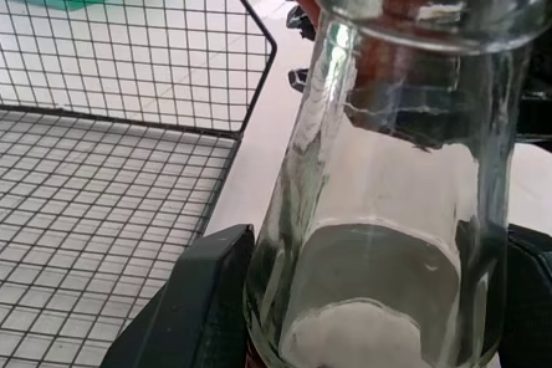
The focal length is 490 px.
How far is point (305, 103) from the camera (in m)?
0.079
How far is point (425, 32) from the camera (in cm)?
6.4
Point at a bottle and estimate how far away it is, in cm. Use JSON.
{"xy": [413, 29], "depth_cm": 6.4}
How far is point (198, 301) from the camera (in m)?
0.068
